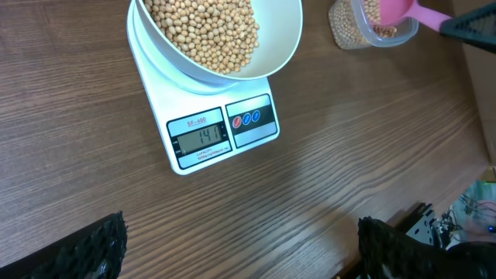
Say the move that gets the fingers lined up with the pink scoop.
right 25.4 cm and up 7.2 cm

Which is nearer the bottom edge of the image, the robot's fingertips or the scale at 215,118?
the robot's fingertips

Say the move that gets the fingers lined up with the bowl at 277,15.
right 3.3 cm and up 7.4 cm

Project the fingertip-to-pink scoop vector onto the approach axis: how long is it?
32.3 cm

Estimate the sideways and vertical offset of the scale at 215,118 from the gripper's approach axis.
left 3.8 cm and down 3.5 cm

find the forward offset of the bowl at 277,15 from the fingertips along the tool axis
24.8 cm

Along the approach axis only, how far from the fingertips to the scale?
20.4 cm

